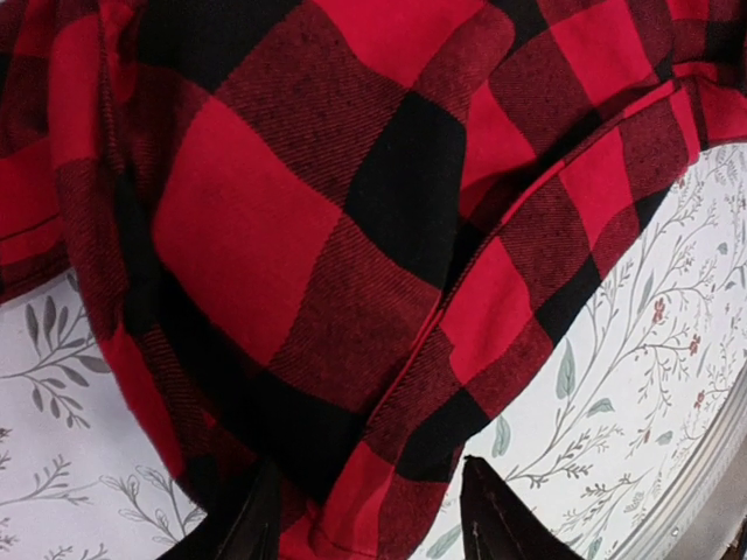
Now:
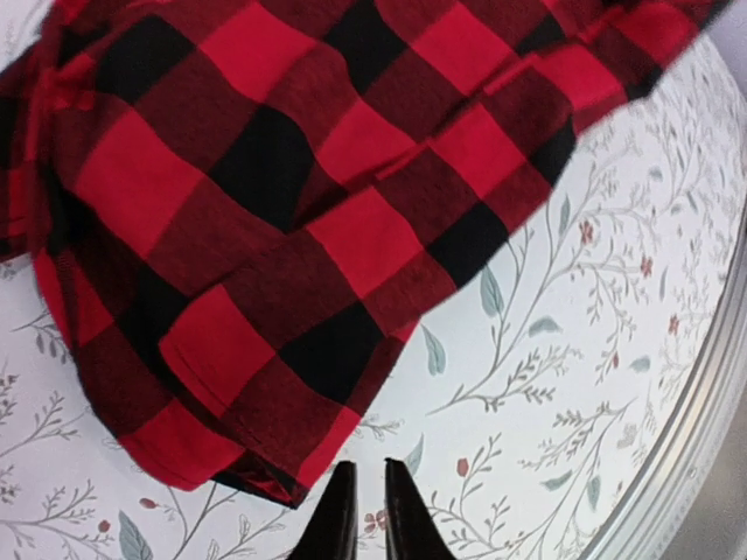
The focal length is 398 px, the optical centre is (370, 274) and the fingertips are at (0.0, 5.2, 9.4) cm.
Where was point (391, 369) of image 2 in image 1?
[463, 451]
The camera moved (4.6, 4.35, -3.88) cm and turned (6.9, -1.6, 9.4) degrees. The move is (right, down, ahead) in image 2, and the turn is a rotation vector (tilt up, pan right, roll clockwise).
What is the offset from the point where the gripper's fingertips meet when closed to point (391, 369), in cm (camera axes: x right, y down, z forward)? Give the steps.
Match in image 1: (463, 451)
Lens distortion: too large to triangulate
Depth by eye ~ 17.2 cm
Right of the camera = (x - centre x) * depth / focal length = (391 - 370) * 17.2 / 398 = 0.9 cm
Down from the camera = (y - centre y) * depth / focal length = (369 - 274) * 17.2 / 398 = 4.1 cm
Offset = (right, down, depth) - fingertips = (0.9, 4.1, 17.2) - (0.0, 5.2, 9.4) = (0.9, -1.1, 7.8) cm
Would closing now pinch that exact spot? no
